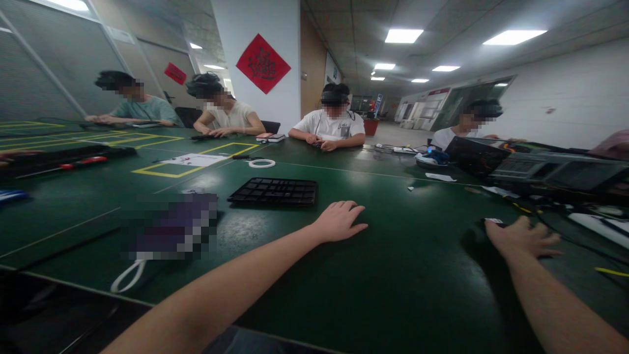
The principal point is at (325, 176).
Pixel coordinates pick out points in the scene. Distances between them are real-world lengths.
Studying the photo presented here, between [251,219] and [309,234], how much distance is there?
17.1cm

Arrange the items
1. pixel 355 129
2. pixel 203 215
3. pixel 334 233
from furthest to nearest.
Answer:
pixel 355 129 > pixel 203 215 > pixel 334 233

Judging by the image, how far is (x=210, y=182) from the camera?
0.50 meters

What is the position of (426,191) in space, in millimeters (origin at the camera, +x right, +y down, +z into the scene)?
(382, 77, 581)

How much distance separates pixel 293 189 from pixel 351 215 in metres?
0.23

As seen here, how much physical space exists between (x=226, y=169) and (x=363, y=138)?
2.995 ft

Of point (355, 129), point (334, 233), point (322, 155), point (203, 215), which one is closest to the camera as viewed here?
point (334, 233)

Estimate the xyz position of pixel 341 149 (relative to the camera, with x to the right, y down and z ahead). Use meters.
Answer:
(0.114, -0.260, 1.125)

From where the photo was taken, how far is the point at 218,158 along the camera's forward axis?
2.482ft

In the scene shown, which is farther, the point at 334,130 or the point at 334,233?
the point at 334,130

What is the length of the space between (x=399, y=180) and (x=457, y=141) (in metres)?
0.62

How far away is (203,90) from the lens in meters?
1.06

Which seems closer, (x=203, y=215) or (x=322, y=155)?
(x=203, y=215)

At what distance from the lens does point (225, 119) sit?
1.35m

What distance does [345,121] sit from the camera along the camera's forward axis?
122.1 cm

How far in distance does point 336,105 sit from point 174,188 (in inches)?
44.27

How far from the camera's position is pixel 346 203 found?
370mm

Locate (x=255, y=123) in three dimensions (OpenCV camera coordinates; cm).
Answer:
(-59.7, -58.9, 129.6)

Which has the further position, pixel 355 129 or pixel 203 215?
pixel 355 129

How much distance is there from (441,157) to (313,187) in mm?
673

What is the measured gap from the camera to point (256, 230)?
33.3 cm

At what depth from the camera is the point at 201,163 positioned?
67.9 cm

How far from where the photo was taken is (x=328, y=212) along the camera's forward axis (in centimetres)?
34.7
